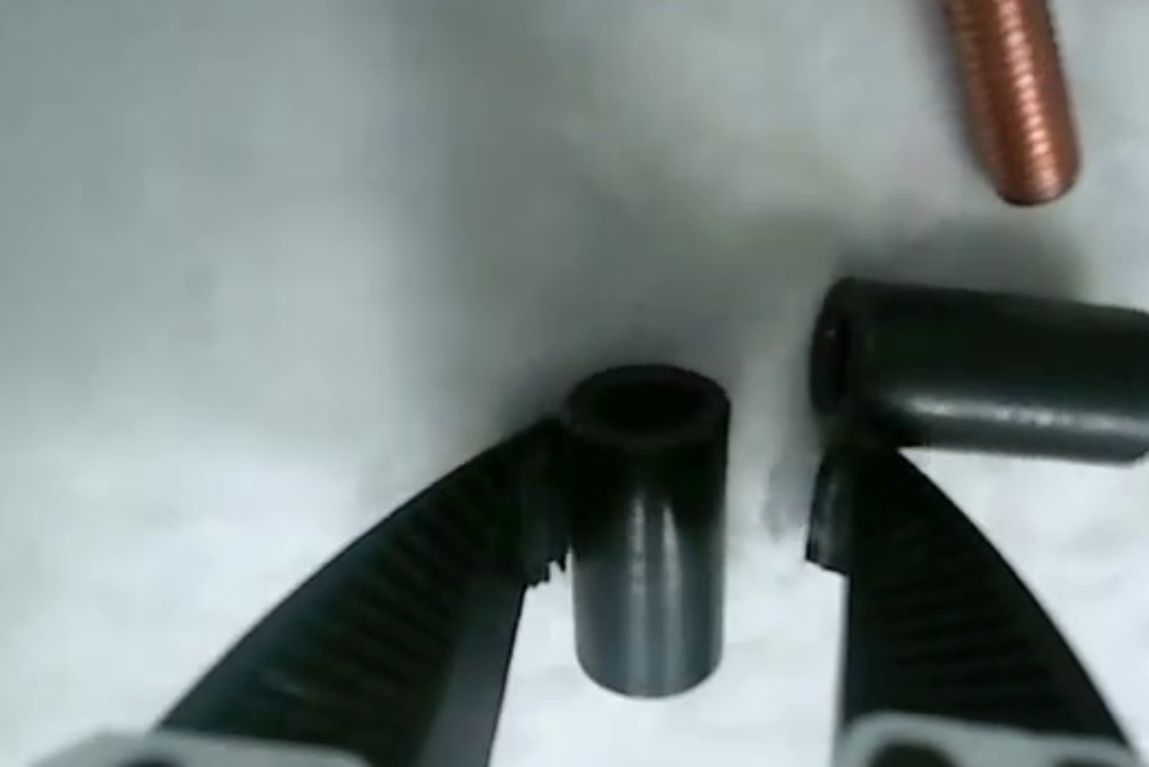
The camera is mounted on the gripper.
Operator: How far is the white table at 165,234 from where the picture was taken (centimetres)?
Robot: 9.7
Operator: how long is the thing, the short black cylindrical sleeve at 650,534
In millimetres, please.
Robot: 37
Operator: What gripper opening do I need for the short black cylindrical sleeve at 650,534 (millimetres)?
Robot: 16
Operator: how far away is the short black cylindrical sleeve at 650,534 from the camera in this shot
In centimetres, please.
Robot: 10.3
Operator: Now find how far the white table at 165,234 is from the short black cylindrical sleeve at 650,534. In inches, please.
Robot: 2.2
